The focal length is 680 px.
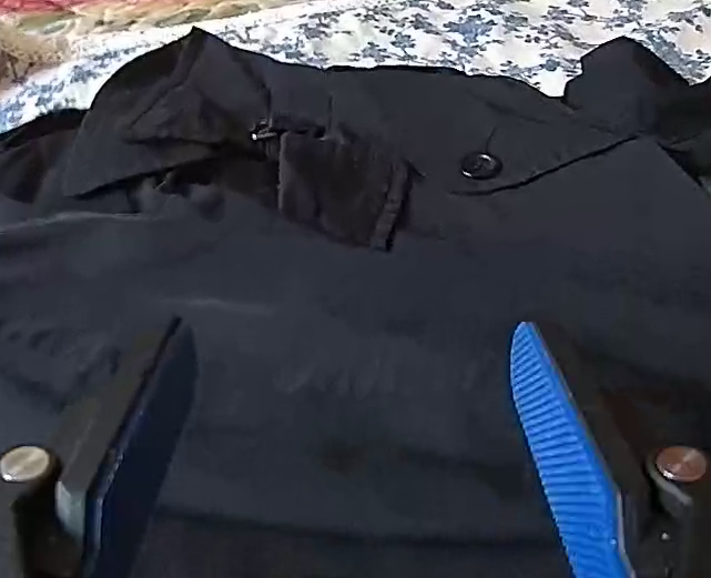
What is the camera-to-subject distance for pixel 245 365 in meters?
0.263

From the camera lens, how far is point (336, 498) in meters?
0.216

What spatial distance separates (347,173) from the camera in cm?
39.0

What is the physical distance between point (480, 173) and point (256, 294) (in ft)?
0.539

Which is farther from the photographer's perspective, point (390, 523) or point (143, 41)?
point (143, 41)

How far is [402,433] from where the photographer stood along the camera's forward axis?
0.234 m

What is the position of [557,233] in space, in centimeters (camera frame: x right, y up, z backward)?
(10.5, 2.7, -34.3)

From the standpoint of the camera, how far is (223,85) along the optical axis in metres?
0.475

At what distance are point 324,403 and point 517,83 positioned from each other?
0.303 meters

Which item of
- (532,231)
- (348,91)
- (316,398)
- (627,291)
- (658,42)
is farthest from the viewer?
(658,42)

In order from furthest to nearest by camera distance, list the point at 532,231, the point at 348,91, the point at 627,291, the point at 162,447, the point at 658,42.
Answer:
the point at 658,42 > the point at 348,91 > the point at 532,231 > the point at 627,291 > the point at 162,447

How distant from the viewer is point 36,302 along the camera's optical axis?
0.283 meters

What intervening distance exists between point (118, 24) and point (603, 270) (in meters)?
0.600

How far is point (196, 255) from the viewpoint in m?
0.313

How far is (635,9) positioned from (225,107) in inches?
18.41

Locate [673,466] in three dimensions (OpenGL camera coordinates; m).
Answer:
(0.040, -0.024, -0.079)

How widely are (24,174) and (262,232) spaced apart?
0.163 metres

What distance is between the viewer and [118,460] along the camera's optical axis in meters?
0.082

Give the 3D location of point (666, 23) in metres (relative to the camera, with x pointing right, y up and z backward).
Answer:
(0.315, 0.254, -0.594)

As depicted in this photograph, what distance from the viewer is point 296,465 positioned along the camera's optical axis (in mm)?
228

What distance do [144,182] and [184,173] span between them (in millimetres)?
25

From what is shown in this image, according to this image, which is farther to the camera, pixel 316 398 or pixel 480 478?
pixel 316 398

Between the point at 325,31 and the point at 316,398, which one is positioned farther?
the point at 325,31
